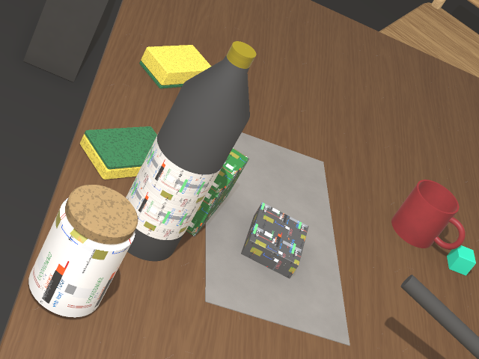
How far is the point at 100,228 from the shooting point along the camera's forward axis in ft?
3.546

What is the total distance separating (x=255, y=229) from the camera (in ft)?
4.536

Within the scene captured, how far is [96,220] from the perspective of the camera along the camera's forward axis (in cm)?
108.7

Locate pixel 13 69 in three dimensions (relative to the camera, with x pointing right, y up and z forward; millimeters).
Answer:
(-567, 277, 2523)

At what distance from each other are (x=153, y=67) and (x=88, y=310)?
55.1cm

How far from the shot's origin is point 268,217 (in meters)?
1.416

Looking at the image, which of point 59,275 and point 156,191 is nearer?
point 59,275

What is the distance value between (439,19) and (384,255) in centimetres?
137.3

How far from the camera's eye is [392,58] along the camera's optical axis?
205.5 centimetres

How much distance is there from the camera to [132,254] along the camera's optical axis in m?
1.281

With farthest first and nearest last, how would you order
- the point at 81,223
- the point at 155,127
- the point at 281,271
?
the point at 155,127 > the point at 281,271 > the point at 81,223

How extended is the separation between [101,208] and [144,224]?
0.153 metres

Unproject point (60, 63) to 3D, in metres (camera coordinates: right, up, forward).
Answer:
(-0.453, 0.294, 2.558)

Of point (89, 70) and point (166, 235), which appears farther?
point (89, 70)

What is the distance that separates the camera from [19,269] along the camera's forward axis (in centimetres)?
203.2

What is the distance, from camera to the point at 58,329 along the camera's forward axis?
1137 mm

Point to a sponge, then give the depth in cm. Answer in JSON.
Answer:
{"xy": [118, 149], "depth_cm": 138.8}

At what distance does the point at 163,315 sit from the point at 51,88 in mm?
1416

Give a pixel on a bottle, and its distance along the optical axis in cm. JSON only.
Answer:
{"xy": [189, 152], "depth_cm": 118.1}
